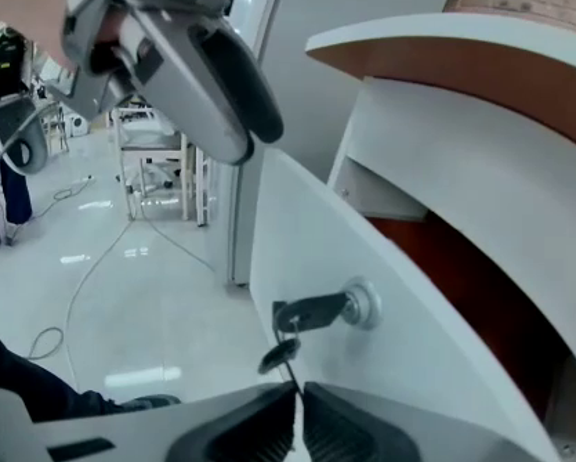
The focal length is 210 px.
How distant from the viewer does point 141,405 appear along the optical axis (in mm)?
360

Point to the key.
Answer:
(272,356)

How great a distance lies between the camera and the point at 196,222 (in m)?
1.170

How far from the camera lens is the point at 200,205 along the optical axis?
1.099 m

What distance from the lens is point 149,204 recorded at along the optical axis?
4.061 feet

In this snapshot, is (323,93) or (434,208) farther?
(323,93)

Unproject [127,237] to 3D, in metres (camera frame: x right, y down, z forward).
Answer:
(-0.830, -0.003, 0.956)

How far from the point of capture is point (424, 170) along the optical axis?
0.130m

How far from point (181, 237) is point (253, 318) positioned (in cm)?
60.2

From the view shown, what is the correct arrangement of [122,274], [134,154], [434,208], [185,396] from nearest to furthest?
[434,208] < [185,396] < [122,274] < [134,154]

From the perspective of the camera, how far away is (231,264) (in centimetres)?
75.4

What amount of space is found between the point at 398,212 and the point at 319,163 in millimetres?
459

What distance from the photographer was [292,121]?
56.0 cm

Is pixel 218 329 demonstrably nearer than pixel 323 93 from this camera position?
No

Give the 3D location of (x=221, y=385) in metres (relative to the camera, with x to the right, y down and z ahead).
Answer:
(-0.216, 0.460, 0.513)

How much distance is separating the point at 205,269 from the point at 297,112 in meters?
0.709

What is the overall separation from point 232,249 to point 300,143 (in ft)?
1.337

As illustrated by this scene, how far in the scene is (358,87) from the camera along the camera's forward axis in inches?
22.07
